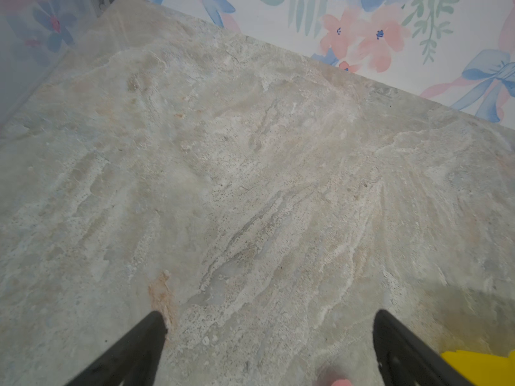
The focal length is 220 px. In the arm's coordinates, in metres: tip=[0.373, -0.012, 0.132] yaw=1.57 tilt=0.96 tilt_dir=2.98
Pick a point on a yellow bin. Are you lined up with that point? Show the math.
Yellow bin: pixel (483, 374)
Going straight down, the gripper lands at: (240, 319)
Offset right in the picture ≈ 0.200 m
Offset up in the picture ≈ -0.041 m
Picture right, in the arm's axes = (cos(yaw), sin(yaw)) = (cos(1.57), sin(1.57)) = (0.001, 1.000)
Picture up, in the arm's axes = (-sin(yaw), cos(yaw)) = (-1.000, 0.001)
Move = offset right × picture right + offset up × picture up = 0.200 × (0.001, 1.000) + (-0.041) × (-1.000, 0.001) = (0.041, 0.200) m
New position = tip + move = (0.373, -0.012) + (0.041, 0.200) = (0.414, 0.188) m
Length of the move = √(0.041² + 0.200²) = 0.204 m
Lined up (within 0.02 m)? 0.204 ≥ 0.02, so no
